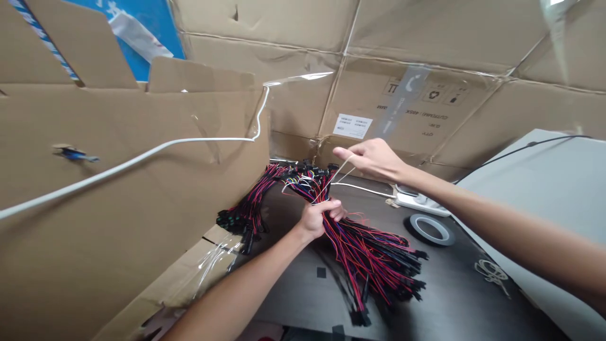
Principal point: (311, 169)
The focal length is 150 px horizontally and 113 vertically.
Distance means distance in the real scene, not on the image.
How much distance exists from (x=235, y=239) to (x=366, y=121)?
523 mm

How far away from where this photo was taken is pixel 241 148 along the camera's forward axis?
33.1 cm

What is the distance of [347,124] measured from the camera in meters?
0.459

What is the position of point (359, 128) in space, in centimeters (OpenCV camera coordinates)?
(14.8, -16.9, 46.0)

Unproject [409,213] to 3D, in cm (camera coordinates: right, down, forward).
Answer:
(31.5, 18.6, 47.9)

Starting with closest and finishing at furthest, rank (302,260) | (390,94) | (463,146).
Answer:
(302,260), (390,94), (463,146)

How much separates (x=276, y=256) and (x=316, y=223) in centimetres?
9.0

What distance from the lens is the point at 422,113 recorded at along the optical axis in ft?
1.301

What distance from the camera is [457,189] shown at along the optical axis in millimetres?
201

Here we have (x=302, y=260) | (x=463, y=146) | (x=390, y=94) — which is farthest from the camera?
(x=463, y=146)

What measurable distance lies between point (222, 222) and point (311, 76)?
51.8 cm

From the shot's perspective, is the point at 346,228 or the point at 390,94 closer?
the point at 346,228

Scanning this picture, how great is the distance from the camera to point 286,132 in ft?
1.757

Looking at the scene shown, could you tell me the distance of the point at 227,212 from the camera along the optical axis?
0.341 meters

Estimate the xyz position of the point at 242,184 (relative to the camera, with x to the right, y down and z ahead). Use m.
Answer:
(-0.181, 0.050, 0.393)

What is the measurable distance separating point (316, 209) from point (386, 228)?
11.33 inches

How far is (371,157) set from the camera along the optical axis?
216 millimetres

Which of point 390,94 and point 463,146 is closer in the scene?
point 390,94

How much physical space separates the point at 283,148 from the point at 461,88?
541mm

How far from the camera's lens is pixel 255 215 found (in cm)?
37.8

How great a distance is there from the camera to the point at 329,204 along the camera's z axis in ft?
0.863

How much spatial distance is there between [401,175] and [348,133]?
1.025 feet
